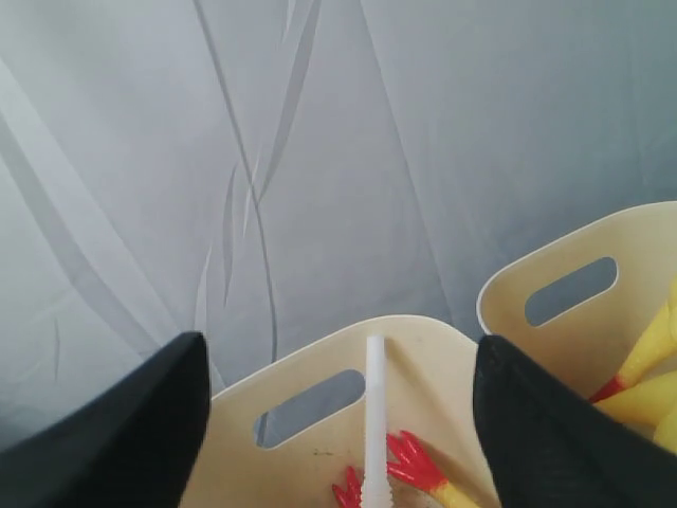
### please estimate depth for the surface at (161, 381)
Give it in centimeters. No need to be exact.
9 centimeters

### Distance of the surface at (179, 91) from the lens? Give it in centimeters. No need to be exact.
40 centimeters

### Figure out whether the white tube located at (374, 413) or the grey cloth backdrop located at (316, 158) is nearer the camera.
the white tube

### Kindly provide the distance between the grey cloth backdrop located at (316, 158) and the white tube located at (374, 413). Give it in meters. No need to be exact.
0.23 meters

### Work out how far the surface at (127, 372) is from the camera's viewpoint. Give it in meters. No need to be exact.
0.49 meters

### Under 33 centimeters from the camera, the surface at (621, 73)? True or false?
false

